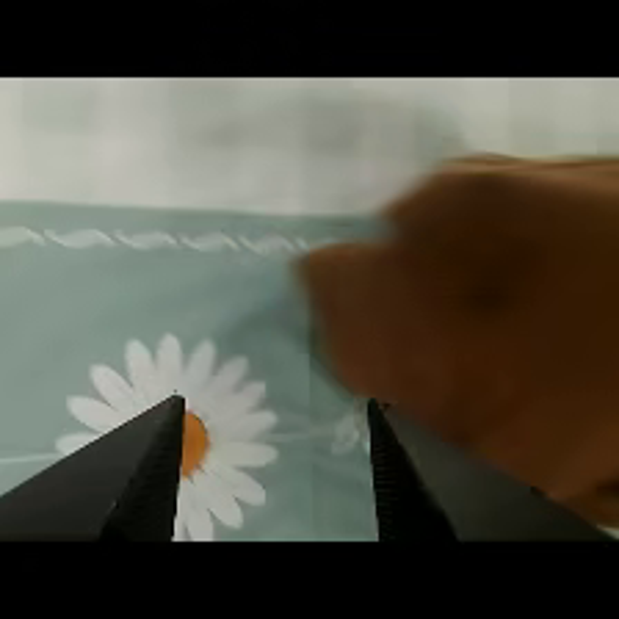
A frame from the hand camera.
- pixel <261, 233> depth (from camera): 38.1 centimeters
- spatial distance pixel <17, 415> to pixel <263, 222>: 16.7 centimeters
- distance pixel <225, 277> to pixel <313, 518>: 14.7 centimeters
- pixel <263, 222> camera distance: 38.2 centimeters
